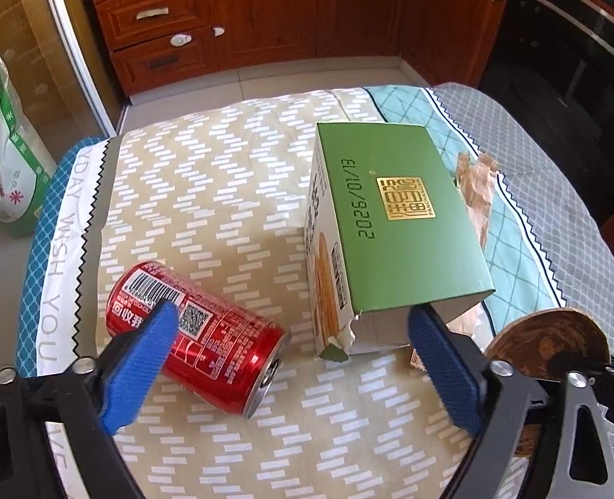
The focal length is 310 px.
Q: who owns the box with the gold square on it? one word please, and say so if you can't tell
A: unknown
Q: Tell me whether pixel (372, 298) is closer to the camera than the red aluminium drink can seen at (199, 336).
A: Yes.
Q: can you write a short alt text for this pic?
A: a gripper reaches over a patterned tablecloth with a red drink can lying on its side and a green box.
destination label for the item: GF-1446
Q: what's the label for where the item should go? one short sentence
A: the item should go to GF-1446.
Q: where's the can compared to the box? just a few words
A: to the left of it
